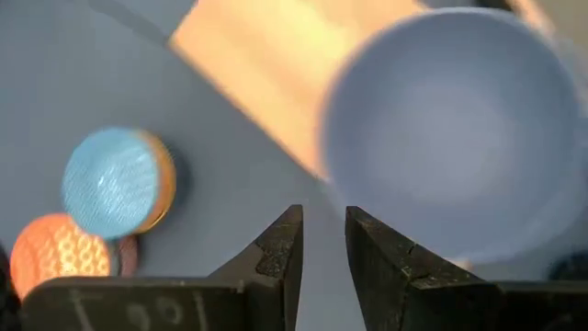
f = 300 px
What's the distance to point (x=83, y=228) from the camera position (mm)? Roughly is fine. Digits only.
313
What's the distance to point (x=101, y=201) from the camera position (mm)? Roughly is fine. Digits only.
314
What's the distance to point (x=548, y=77) from the camera position (mm)? Roughly is fine. Digits only.
173
What's the distance to point (x=408, y=75) from the camera position (mm)? Roughly is fine. Digits only.
219
What's the distance to point (x=144, y=268) from the camera position (mm)? Roughly is fine. Digits only.
386
What's the distance to point (x=106, y=62) from the camera position (mm)? Roughly is fine. Digits only.
401
How far away does point (x=256, y=131) sit from the point where this was shot (mm)? Roughly is fine. Digits only.
359
